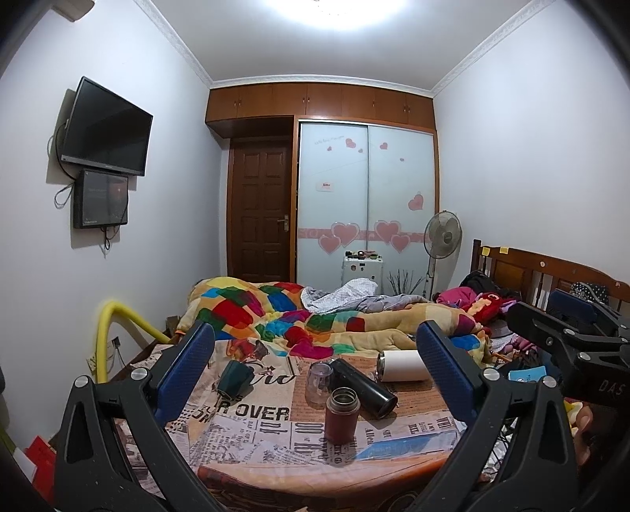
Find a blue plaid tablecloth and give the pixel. I'd need a view that shows the blue plaid tablecloth, and this one doesn't.
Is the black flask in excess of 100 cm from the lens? No.
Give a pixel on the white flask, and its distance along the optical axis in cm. (401,366), 52.0 cm
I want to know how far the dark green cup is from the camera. 49.2 cm.
